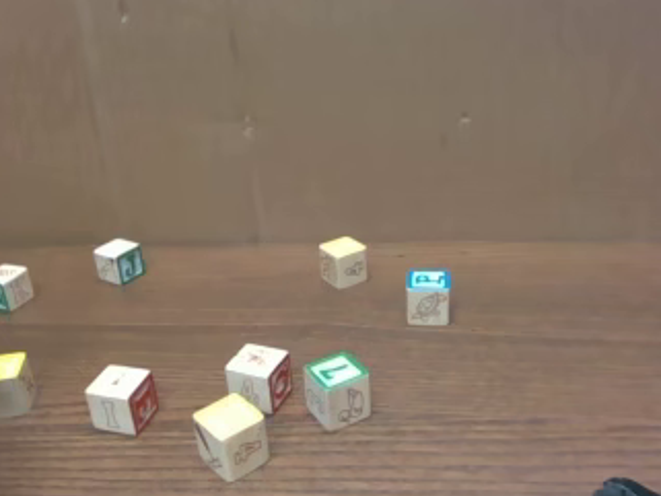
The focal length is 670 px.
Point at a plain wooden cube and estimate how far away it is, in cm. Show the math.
Pixel: (229, 420)
Endpoints: (215, 402), (250, 472)
Span in the image = √((250 - 215)² + (472 - 402)²) = 78 px
True span ≈ 4.2 cm
Depth = focal length × true span / span in the image = 670 × 4.2 / 78 = 36.1 cm
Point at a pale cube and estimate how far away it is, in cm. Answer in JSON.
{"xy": [344, 250], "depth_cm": 55.2}
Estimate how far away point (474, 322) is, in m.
0.485
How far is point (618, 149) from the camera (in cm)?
55.7
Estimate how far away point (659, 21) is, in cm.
51.2
